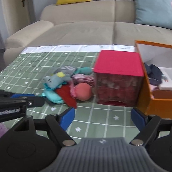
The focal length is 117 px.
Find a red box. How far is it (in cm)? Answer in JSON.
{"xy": [118, 68], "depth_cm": 27.2}
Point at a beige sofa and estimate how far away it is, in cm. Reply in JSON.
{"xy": [89, 29], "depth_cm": 87.0}
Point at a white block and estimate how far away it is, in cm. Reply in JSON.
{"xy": [167, 83], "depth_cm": 36.3}
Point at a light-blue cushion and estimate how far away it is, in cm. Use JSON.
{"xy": [153, 9], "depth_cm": 94.0}
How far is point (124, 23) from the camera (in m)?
0.987
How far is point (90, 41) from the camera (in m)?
0.709
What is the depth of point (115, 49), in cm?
60.7
